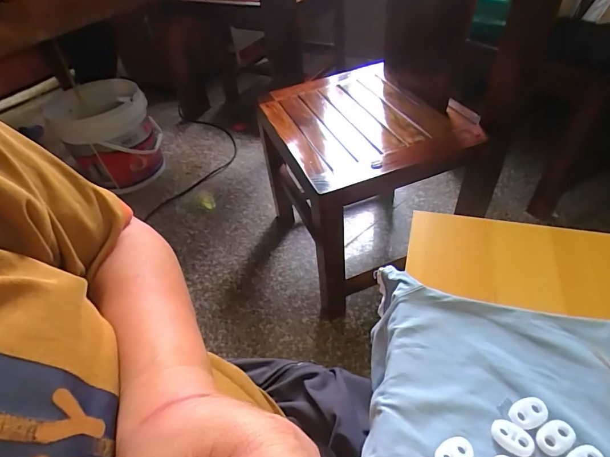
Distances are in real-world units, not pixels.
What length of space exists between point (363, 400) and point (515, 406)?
0.387ft

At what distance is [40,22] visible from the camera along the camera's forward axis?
60.6 cm

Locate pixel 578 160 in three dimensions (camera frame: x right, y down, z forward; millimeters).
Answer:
(762, -188, 1015)

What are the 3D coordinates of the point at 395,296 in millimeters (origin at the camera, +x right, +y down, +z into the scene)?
(74, 55, 299)

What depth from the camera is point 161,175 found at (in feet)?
4.876

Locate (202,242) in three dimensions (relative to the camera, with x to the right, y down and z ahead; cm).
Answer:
(-32.8, 4.4, 116.3)

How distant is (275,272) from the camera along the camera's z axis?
3.383ft

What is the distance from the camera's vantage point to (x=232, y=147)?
1.604m

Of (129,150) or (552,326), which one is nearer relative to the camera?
(552,326)

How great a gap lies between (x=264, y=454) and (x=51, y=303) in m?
0.123

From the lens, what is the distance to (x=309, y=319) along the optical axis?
0.914 m

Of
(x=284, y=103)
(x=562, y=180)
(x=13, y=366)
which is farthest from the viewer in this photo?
(x=562, y=180)

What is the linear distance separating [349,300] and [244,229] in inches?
16.99

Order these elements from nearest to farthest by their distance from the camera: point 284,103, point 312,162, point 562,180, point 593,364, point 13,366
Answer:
point 13,366 < point 593,364 < point 312,162 < point 284,103 < point 562,180

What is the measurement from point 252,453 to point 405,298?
7.87 inches

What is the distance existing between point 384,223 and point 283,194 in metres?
0.323

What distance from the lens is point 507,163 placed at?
124.1 centimetres

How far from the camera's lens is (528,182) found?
1.224 metres

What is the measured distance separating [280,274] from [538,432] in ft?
2.758

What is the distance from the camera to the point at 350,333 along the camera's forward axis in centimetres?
86.9

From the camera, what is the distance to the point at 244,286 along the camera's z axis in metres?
1.013

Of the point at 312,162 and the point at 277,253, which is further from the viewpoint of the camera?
the point at 277,253
